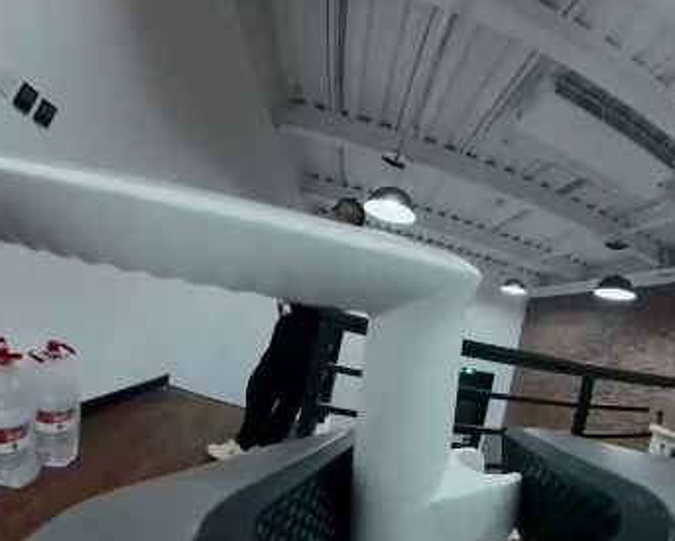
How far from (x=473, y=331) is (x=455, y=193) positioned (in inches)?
138.40

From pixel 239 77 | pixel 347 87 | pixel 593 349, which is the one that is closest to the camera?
pixel 239 77

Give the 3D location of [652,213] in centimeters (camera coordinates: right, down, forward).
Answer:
(379.7, -80.9, 230.3)

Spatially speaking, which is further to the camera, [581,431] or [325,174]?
[325,174]

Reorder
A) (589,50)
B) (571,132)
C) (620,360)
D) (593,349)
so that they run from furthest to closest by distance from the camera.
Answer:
(593,349)
(620,360)
(571,132)
(589,50)

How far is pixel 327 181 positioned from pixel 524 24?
4.07 m

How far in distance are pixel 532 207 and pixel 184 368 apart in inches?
161.79

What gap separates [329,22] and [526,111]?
65.73 inches

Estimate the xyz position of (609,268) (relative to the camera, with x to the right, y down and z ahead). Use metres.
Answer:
(4.958, -0.100, 3.983)

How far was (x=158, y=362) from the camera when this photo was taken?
7.603 ft

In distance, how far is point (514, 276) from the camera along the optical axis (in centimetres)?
616.9

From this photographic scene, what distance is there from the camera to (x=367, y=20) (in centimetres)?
189.4

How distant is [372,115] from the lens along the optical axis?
3000 millimetres

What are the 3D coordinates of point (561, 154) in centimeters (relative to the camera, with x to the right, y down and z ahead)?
(182.0, -104.1, 193.7)

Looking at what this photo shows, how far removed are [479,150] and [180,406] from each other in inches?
144.50

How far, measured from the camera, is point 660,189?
1604mm

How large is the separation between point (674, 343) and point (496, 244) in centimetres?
337.5

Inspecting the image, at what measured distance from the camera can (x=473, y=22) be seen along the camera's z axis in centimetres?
154.8

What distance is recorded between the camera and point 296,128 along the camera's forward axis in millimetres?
3182

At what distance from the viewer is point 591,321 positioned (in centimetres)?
409.6

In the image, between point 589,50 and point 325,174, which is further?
point 325,174

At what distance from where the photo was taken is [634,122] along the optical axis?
1496 mm

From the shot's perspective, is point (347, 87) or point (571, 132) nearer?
point (571, 132)
